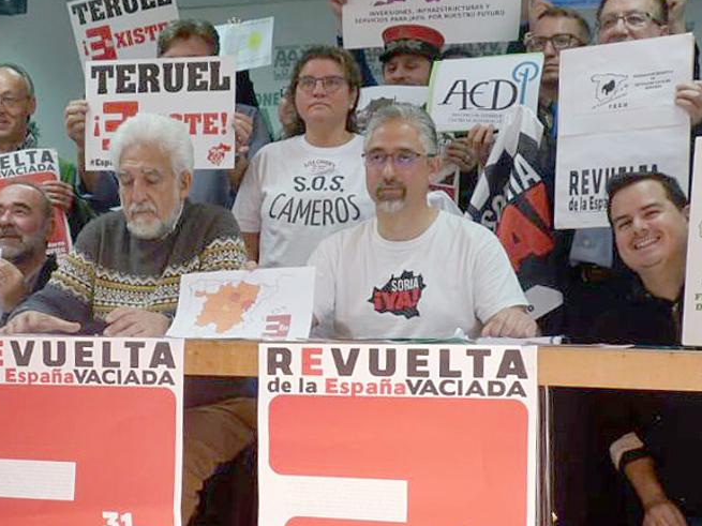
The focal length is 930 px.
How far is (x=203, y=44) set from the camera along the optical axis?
3111 mm

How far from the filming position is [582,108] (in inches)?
100

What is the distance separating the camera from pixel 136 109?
2.66 meters

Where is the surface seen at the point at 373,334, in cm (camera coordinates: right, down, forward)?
(5, 18, 231)

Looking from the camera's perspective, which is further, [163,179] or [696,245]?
[163,179]

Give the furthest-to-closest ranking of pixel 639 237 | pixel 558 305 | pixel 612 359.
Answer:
pixel 558 305 > pixel 639 237 > pixel 612 359

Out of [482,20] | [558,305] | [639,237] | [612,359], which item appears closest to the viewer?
[612,359]

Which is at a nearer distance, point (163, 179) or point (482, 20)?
point (163, 179)

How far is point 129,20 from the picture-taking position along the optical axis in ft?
11.8

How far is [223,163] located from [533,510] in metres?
1.61

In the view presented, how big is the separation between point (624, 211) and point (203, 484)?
116 cm

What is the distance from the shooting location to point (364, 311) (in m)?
2.31

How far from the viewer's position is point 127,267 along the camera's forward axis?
90.4 inches

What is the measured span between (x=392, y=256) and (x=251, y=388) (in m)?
0.48

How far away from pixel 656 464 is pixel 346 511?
3.56 feet

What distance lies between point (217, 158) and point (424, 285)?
75 centimetres

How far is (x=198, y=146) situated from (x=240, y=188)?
322 millimetres

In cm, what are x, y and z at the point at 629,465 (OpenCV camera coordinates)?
(63, 46, 219)

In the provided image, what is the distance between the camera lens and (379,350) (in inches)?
52.6

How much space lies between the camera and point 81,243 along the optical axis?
2.37 metres

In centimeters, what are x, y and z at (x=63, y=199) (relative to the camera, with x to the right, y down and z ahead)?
(-94, -21, 295)

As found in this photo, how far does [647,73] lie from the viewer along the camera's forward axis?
248cm
